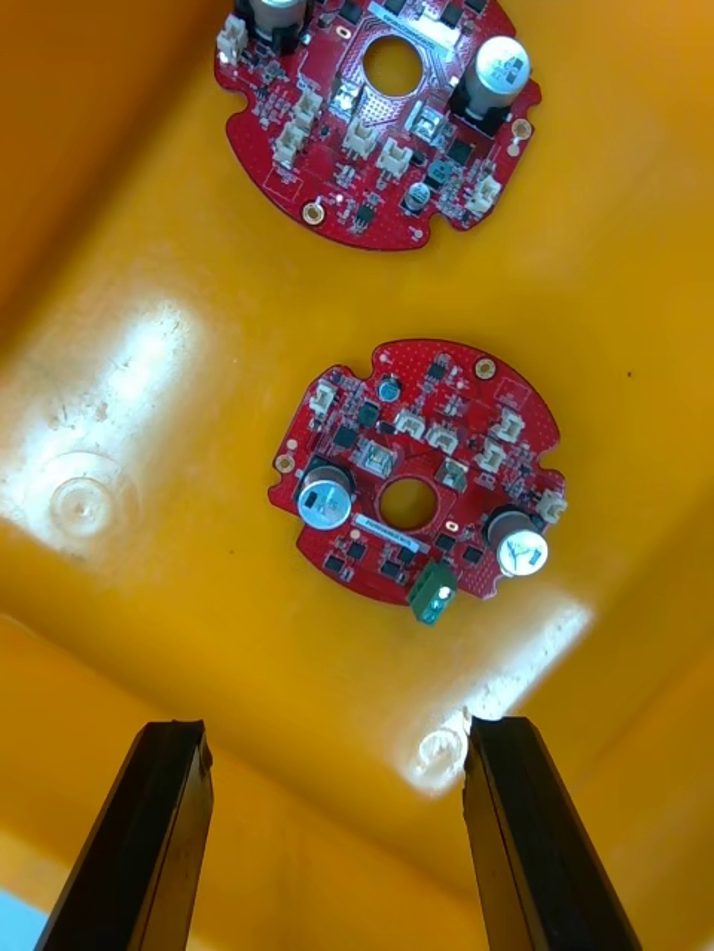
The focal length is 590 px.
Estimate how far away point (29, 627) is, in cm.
20.1
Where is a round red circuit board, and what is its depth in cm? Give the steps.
Location: (418, 468)
Opposite edges: (294, 416), (548, 529)
Apparent size = √((548 − 294)² + (529 − 416)²) = 278 px
Actual size ≈ 9.2 cm
Depth = focal length × actual size / apparent size = 590 × 9.2 / 278 = 19.5 cm
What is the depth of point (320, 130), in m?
0.165
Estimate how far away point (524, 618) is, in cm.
21.2
